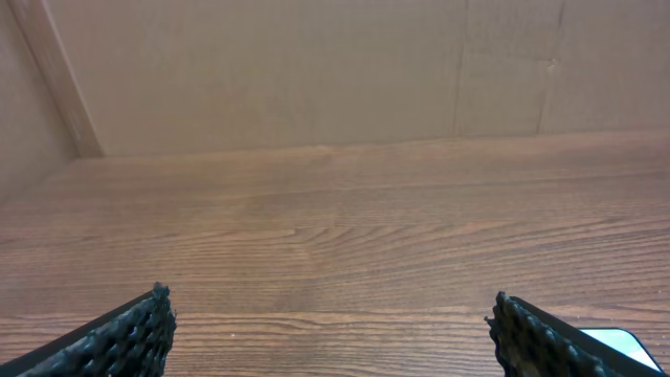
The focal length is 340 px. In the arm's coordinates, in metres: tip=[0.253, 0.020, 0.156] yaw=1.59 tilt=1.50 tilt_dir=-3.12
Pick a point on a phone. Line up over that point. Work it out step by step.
Phone: at (615, 336)
Going straight down, the gripper lands: below the image
Error right in the image ≈ 0.157 m
Error up in the image ≈ 0.062 m
Image right, in the arm's axes = (cos(yaw), sin(yaw)) = (cos(1.59), sin(1.59)) = (-0.019, 1.000)
Image up, in the arm's axes = (-sin(yaw), cos(yaw)) = (-1.000, -0.019)
Move = error right * image right + error up * image up = 0.157 * (-0.019, 1.000) + 0.062 * (-1.000, -0.019) = (-0.065, 0.156) m
Goal = tip + move = (0.253, 0.020) + (-0.065, 0.156) = (0.188, 0.176) m
Length of the move = sqrt((-0.065)^2 + 0.156^2) = 0.169 m
Lined up before the move (within 0.02 m)? 0.169 >= 0.02, so no
